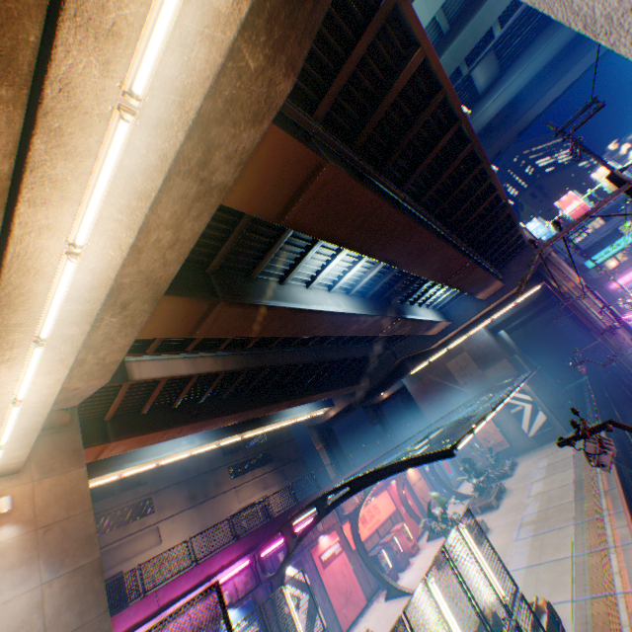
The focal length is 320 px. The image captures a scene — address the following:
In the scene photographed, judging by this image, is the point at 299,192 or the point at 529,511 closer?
the point at 299,192

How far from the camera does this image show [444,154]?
12.5 meters

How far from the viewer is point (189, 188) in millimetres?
5730

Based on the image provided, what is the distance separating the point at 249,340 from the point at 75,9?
15143 mm

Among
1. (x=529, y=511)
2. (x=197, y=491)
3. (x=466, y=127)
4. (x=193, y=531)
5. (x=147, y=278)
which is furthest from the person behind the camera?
(x=197, y=491)

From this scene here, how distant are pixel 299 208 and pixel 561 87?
1775 inches

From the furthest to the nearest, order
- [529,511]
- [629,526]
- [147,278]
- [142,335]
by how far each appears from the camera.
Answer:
[529,511]
[629,526]
[142,335]
[147,278]

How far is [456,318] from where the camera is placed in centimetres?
2956

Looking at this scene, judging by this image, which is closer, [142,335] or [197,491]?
[142,335]

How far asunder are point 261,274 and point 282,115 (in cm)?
627

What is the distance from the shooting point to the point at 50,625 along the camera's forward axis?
8914 mm

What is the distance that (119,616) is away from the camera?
1281 cm

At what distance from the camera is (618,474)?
63.6 feet

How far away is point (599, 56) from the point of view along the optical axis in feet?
121

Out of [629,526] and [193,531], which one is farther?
[193,531]

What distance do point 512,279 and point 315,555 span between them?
25556mm

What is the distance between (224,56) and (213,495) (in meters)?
43.8

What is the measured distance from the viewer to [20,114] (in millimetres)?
3902

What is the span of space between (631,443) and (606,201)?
92.7ft

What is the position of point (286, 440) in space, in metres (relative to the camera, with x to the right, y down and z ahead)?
(-4.65, 19.93, 50.41)

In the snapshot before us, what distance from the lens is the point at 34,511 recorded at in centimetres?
1009

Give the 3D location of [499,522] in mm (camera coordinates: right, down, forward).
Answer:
(12201, 13779, 21047)

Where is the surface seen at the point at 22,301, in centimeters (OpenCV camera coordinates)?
(-494, -24, 532)
